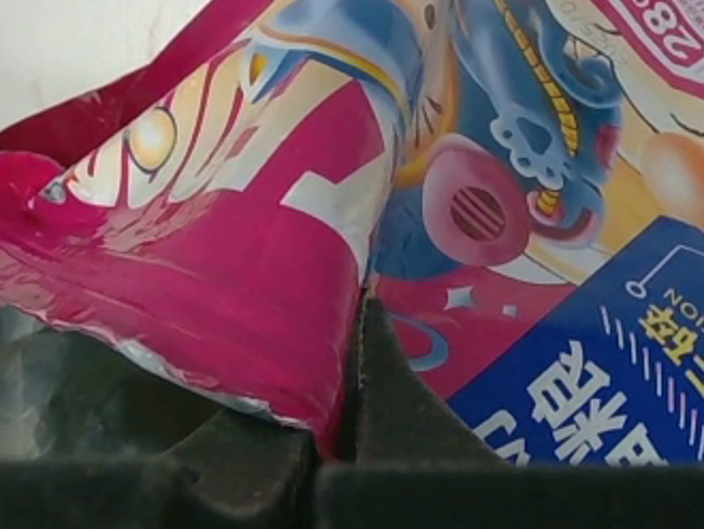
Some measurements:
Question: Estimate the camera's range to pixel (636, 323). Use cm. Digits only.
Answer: 19.4

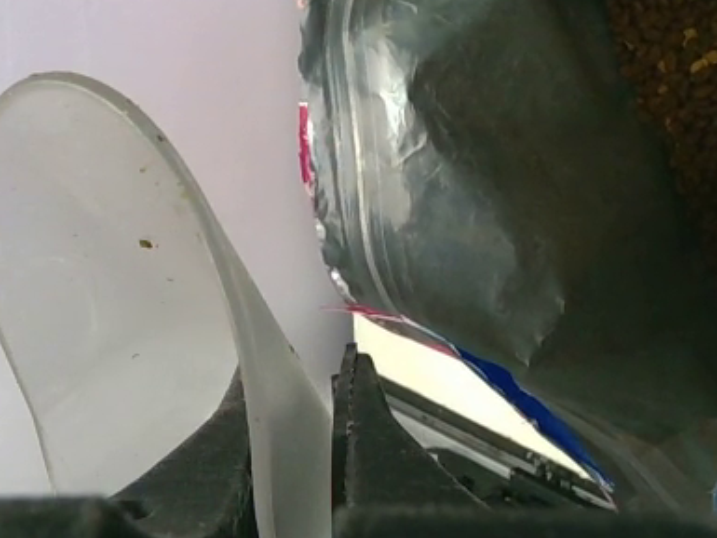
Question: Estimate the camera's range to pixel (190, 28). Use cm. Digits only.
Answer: 69.8

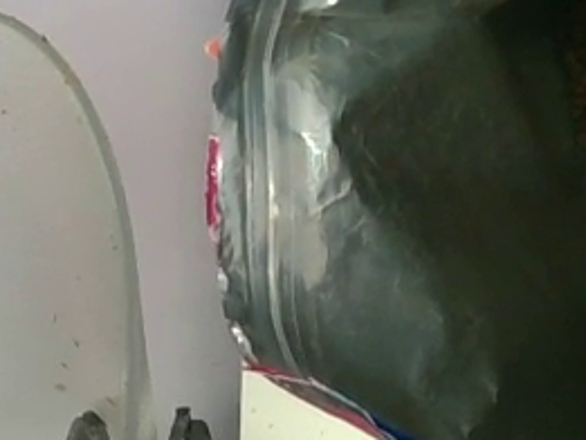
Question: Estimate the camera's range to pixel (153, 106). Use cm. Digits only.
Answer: 78.0

